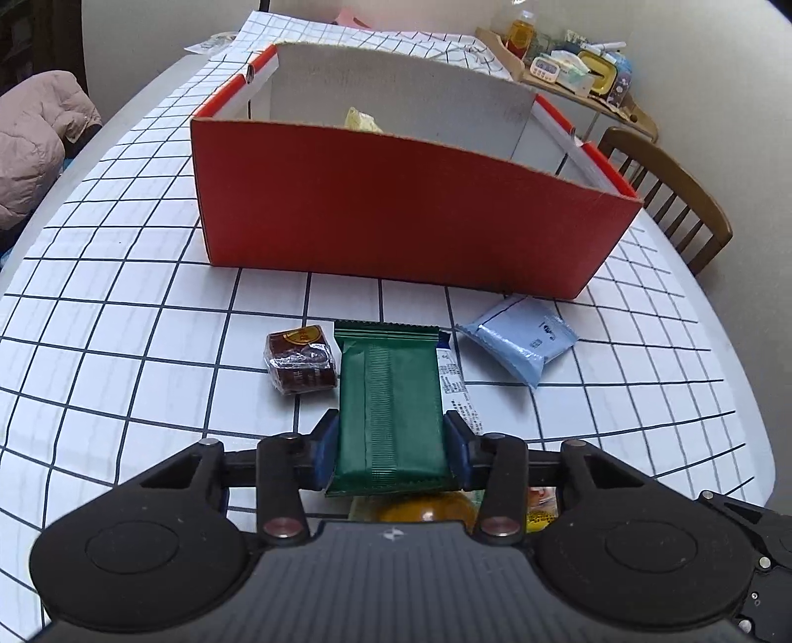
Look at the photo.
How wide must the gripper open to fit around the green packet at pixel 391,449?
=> The green packet at pixel 391,449: about 1.6 inches.
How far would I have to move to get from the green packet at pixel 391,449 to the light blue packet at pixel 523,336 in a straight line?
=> Just about 4.9 inches.
